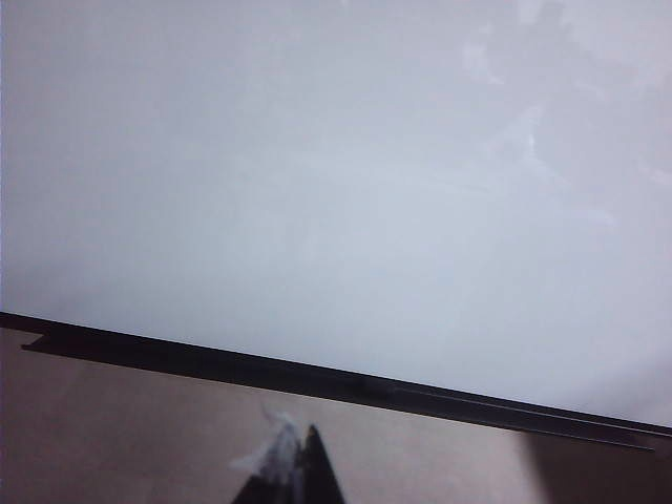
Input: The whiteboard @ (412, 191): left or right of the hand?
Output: Right
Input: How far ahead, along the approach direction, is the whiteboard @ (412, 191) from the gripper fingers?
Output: ~307 millimeters
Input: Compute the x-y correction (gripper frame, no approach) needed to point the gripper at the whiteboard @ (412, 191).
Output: Right: 62 millimeters, down: 67 millimeters
